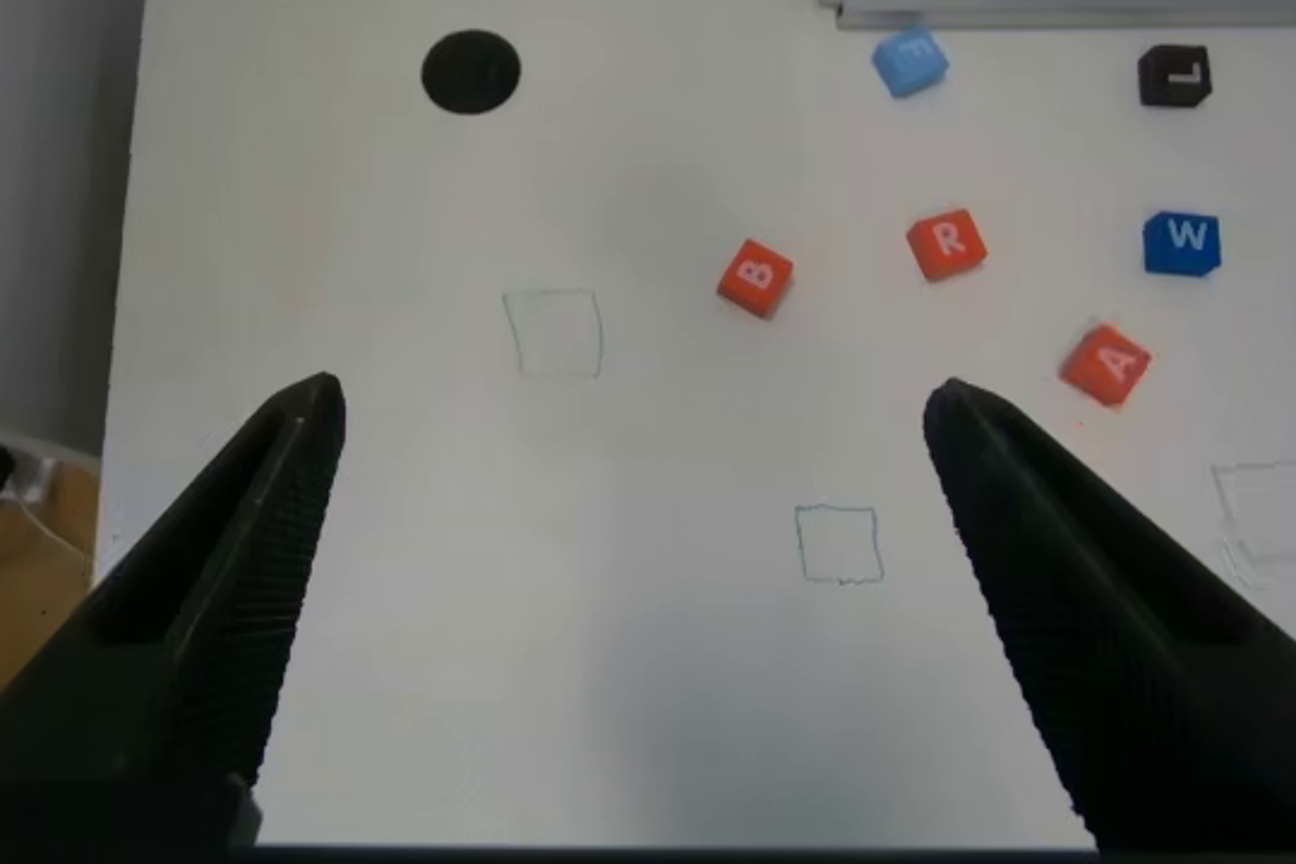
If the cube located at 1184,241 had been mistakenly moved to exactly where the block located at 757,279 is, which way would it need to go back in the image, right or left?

right

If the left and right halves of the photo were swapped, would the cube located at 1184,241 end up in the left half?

yes

